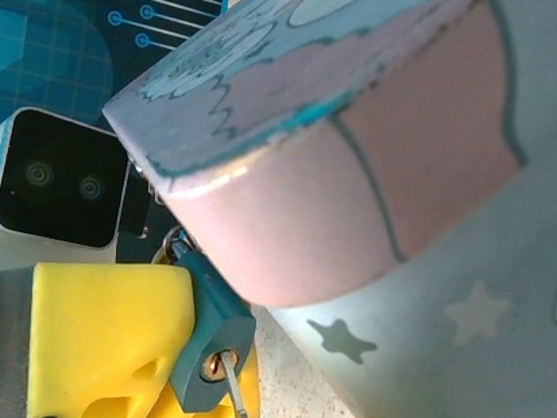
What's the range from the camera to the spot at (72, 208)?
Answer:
17.8 centimeters
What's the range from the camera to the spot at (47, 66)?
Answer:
68.5 centimeters
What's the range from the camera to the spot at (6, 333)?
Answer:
11.7 centimeters
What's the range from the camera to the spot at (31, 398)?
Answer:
9.5 centimeters
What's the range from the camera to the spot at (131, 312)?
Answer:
10.1 centimeters
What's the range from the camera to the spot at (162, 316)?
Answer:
10.1 centimeters
